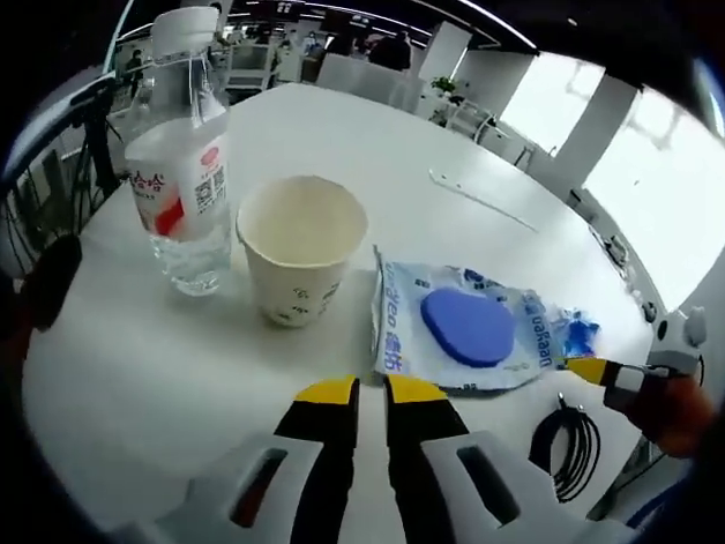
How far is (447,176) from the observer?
0.44 m

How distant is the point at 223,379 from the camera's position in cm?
12.4

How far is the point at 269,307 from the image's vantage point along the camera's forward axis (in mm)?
141

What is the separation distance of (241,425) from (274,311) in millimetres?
76

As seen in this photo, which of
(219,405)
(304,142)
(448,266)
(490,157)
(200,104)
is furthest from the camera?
(490,157)

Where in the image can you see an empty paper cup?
(301,247)

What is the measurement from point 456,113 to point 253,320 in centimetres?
343.1

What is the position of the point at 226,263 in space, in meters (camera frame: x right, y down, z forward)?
(-0.101, -0.006, 0.161)

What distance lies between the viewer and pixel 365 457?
0.390 ft

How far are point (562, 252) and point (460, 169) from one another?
1.085ft

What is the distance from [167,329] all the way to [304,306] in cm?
10.5

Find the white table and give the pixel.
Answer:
(122, 365)

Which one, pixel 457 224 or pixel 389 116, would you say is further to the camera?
pixel 389 116

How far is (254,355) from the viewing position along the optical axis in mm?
141

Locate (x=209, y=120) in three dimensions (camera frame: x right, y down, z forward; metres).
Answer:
(-0.070, -0.067, 0.078)

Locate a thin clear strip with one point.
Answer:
(484,199)

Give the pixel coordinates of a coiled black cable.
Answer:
[567,441]

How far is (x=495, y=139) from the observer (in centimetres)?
263.3

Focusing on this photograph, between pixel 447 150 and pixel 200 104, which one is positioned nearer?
pixel 200 104

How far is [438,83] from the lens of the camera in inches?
103.70

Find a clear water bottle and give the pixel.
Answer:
(180,156)

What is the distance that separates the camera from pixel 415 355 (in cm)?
16.4
